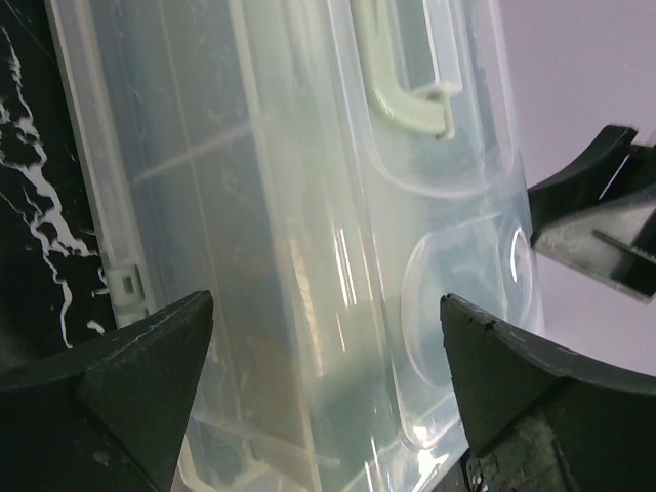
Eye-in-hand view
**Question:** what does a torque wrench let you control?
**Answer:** how tight a fastener gets

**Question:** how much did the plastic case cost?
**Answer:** can't tell from a photo

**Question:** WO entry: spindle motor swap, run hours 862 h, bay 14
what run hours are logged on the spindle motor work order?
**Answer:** 862 h

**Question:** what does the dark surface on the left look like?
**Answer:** black with white marble-like veins

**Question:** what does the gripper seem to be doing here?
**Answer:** It seems to be reaching in to grasp or move a clear plastic case.

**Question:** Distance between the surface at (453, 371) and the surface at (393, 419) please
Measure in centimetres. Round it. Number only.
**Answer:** 3

